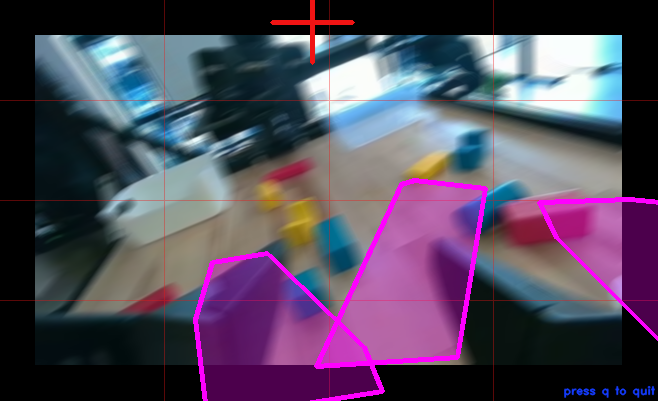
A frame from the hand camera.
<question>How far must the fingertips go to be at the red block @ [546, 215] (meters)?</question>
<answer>0.224 m</answer>
